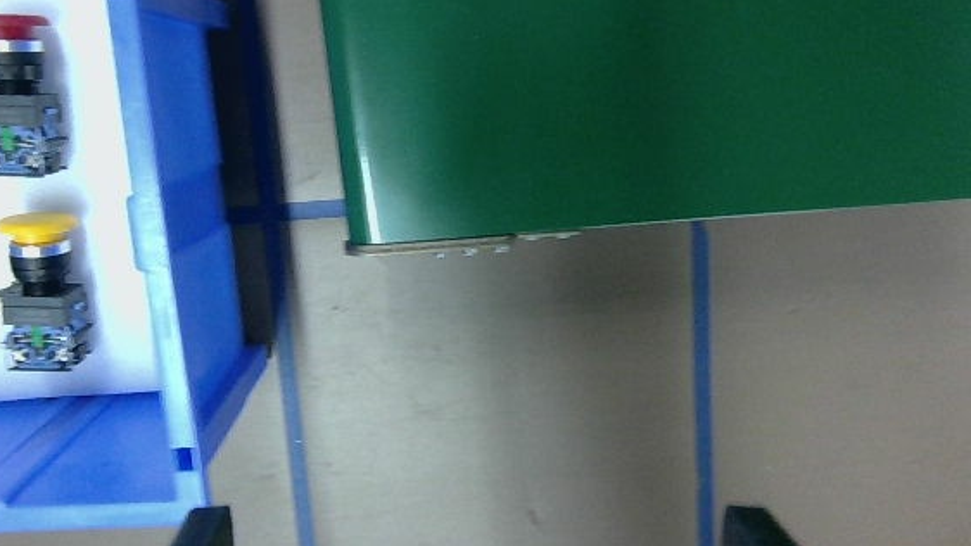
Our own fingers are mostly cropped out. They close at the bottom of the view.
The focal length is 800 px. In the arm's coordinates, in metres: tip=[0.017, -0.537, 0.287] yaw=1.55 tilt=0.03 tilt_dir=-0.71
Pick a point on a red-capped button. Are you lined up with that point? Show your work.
Red-capped button: at (0, 25)
Going straight down, the gripper lands at: (458, 264)
Offset right in the picture: about -0.212 m
Offset up in the picture: about 0.130 m
Picture right, in the arm's axes = (cos(yaw), sin(yaw)) = (cos(1.55), sin(1.55)) = (0.021, 1.000)
Picture up, in the arm's axes = (-sin(yaw), cos(yaw)) = (-1.000, 0.021)
Move = offset right * picture right + offset up * picture up = -0.212 * (0.021, 1.000) + 0.130 * (-1.000, 0.021) = (-0.134, -0.209) m
Goal = tip + move = (0.017, -0.537) + (-0.134, -0.209) = (-0.117, -0.746) m
Distance to move = sqrt((-0.134)^2 + (-0.209)^2) = 0.248 m
Lined up (within 0.02 m)? 0.248 >= 0.02, so no
